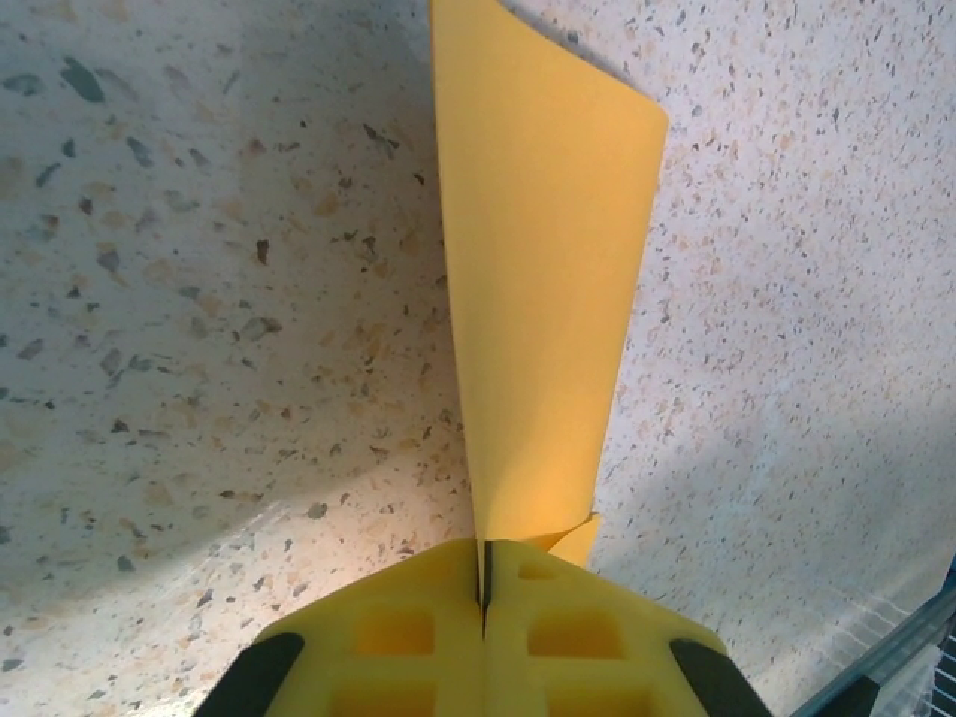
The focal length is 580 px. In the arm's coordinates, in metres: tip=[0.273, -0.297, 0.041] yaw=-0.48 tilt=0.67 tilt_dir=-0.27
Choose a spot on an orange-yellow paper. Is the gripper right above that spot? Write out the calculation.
Orange-yellow paper: at (548, 145)
Where the gripper would land: (393, 489)
Gap right in the image ≈ 0.033 m
Gap up in the image ≈ 0.063 m
Image right, in the arm's axes = (cos(yaw), sin(yaw)) = (cos(-0.48), sin(-0.48)) = (0.887, -0.462)
Image up, in the arm's axes = (-sin(yaw), cos(yaw)) = (0.462, 0.887)
Move = gap right × image right + gap up × image up = 0.033 × (0.887, -0.462) + 0.063 × (0.462, 0.887) = (0.058, 0.041) m
Target = tip + move = (0.273, -0.297) + (0.058, 0.041) = (0.331, -0.256) m
Distance to move = √(0.058² + 0.041²) = 0.071 m
Lined up (within 0.02 m)? 0.071 ≥ 0.02, so no
